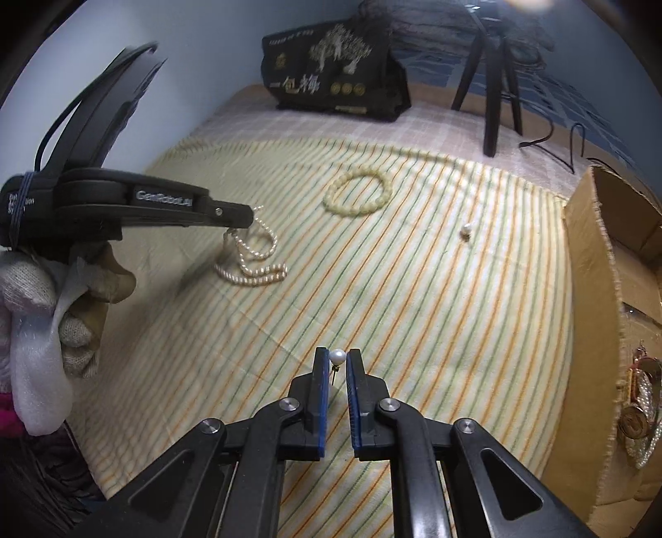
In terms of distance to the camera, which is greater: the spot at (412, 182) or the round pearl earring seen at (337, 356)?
The spot at (412, 182)

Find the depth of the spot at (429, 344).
0.141 meters

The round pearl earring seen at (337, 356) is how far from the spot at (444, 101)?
0.414 meters

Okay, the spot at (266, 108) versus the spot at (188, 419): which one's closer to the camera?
The spot at (188, 419)

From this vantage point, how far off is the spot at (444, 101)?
0.297 meters

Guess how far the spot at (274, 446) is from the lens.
0.061 meters

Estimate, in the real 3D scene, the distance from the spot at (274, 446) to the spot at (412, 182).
0.219 meters

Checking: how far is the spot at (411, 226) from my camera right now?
0.184 meters

